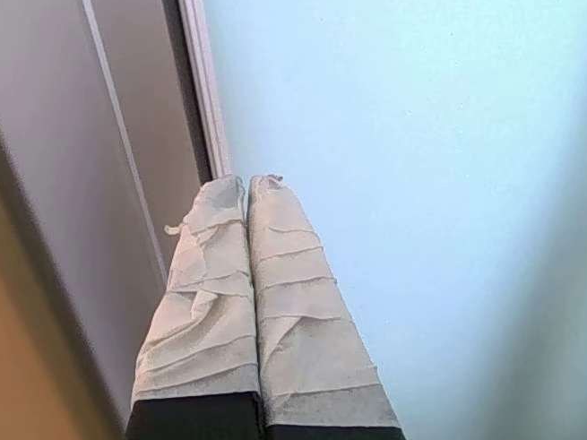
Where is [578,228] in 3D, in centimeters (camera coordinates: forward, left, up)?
(53.7, -23.3, -0.7)

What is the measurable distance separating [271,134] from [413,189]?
12.7cm

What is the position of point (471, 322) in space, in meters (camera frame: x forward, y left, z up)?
(0.596, -0.166, -0.098)

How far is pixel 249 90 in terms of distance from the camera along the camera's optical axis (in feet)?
1.418

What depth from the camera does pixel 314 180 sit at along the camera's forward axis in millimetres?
484

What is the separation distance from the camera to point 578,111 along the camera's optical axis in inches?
18.52

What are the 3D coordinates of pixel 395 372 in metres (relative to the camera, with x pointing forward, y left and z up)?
(0.634, -0.103, -0.159)

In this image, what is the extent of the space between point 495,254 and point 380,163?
146 mm

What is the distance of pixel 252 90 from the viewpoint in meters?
0.432

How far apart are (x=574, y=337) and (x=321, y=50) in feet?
1.293

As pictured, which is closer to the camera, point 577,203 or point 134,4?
point 134,4

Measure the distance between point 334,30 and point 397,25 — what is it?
4.2 centimetres

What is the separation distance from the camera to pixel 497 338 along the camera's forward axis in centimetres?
61.3

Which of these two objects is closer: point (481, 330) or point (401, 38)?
point (401, 38)

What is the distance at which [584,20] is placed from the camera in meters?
0.430

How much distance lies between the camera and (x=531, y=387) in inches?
26.10

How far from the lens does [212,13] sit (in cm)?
39.6

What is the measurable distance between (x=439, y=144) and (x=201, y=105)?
18.5 cm

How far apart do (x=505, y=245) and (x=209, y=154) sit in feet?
0.885

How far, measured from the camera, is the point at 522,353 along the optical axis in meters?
0.628
